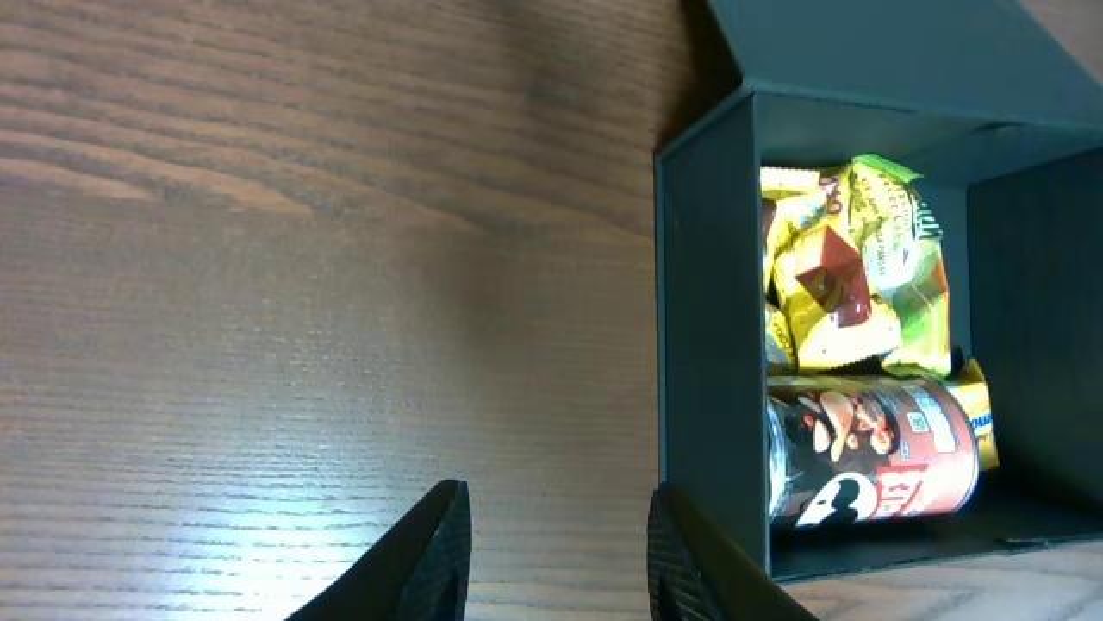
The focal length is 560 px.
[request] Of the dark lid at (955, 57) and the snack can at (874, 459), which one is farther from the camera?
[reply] dark lid
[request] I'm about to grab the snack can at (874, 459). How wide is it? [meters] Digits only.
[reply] 0.057
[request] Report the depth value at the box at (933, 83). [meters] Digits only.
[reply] 0.236
